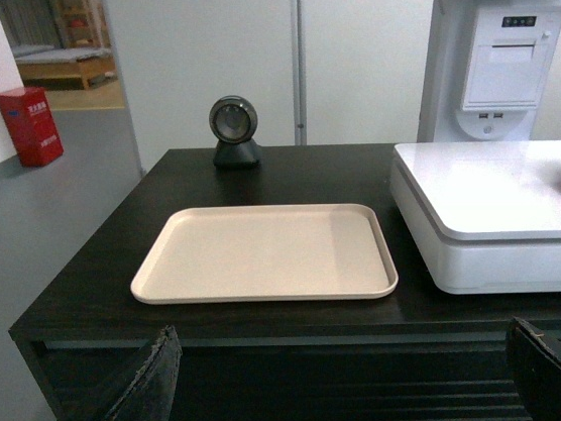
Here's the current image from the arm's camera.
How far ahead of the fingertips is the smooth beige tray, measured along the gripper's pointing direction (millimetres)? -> 369 millimeters
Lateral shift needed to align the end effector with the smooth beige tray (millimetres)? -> Left 54 millimeters
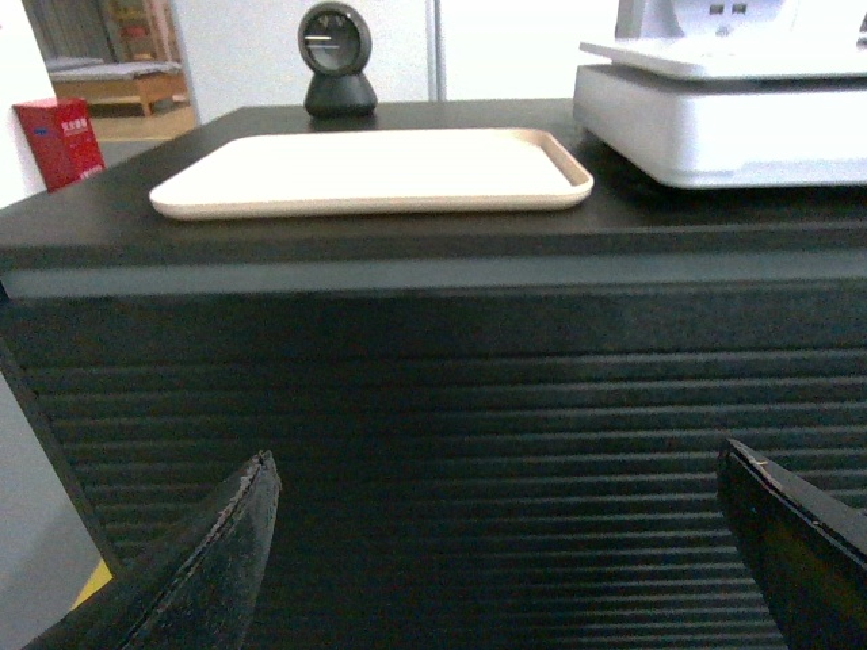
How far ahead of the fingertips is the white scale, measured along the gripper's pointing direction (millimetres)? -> 262 millimeters
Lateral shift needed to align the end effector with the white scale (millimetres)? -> Right 156 millimeters
